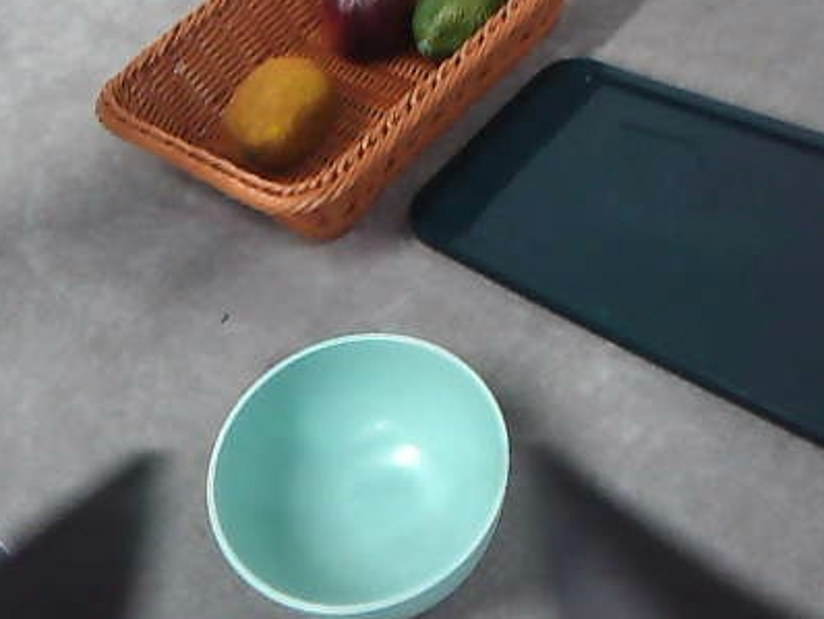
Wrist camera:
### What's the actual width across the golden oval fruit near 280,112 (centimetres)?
roughly 6.5 centimetres

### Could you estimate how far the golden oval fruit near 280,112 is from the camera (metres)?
roughly 0.514 metres

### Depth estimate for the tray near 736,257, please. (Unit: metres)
roughly 0.445 metres

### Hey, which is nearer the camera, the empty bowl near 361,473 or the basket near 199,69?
the empty bowl

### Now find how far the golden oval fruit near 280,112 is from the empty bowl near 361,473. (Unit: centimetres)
roughly 20.6 centimetres

